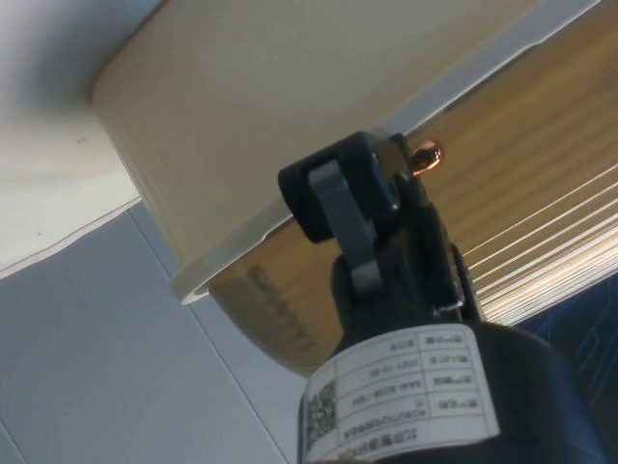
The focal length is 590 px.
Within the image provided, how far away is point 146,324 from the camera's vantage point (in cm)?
123.6

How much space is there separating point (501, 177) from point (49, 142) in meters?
0.281

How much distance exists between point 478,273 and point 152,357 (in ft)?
3.395

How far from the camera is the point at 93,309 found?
122.0 cm

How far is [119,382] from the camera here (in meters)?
1.212

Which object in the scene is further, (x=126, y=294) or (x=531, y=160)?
(x=126, y=294)

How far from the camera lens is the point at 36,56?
0.967ft

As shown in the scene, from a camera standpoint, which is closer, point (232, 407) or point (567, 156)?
point (567, 156)

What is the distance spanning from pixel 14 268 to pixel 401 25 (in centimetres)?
46.7

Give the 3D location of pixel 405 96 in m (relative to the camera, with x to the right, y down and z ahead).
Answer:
(0.041, -0.064, 0.258)

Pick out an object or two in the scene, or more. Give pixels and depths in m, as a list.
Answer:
- ribbed brown lid (521,242): 0.300 m
- small copper knob (428,153): 0.266 m

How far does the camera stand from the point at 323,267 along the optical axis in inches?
12.21

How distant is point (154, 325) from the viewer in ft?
4.064

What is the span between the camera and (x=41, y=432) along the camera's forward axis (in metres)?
1.171

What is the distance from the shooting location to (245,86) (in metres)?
0.296

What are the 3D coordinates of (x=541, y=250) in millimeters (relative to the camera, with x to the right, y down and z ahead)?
(120, 4, 308)

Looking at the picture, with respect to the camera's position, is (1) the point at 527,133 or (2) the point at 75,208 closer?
(1) the point at 527,133

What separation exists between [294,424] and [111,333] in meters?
0.427
